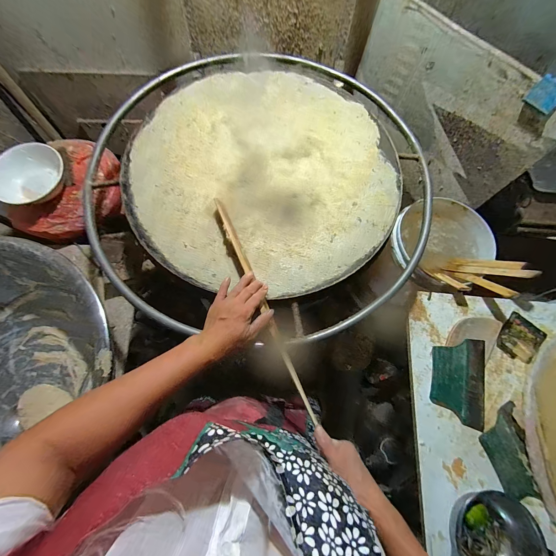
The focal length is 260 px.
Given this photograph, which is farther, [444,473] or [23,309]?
[23,309]

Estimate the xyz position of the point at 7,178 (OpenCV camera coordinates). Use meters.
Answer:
(-0.725, -0.268, 0.707)

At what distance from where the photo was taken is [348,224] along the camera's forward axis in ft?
1.89

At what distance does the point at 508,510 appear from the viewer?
545 mm

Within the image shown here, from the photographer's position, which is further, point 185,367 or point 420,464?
point 420,464

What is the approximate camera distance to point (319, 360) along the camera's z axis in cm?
108.5

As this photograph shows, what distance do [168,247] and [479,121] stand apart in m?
0.89

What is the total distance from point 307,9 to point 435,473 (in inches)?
49.00

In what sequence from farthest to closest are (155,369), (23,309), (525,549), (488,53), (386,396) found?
(386,396) → (23,309) → (488,53) → (525,549) → (155,369)

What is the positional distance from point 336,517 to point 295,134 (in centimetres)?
69.5

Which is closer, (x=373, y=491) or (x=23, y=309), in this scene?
(x=373, y=491)

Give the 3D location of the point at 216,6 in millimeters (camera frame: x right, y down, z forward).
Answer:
(-175, -776, 754)

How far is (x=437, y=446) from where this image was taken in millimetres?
594

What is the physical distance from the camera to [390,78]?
0.84m

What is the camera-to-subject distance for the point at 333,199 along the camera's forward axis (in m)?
0.59

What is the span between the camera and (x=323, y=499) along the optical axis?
0.21 m

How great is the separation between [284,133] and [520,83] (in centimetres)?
57.4

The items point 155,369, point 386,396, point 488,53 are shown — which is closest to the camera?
point 155,369

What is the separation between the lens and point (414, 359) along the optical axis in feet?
2.15

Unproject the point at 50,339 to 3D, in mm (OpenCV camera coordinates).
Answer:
(-602, 164, 697)

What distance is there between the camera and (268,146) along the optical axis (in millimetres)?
631

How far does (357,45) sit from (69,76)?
1.02 meters

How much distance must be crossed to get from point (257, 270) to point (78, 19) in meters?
1.05
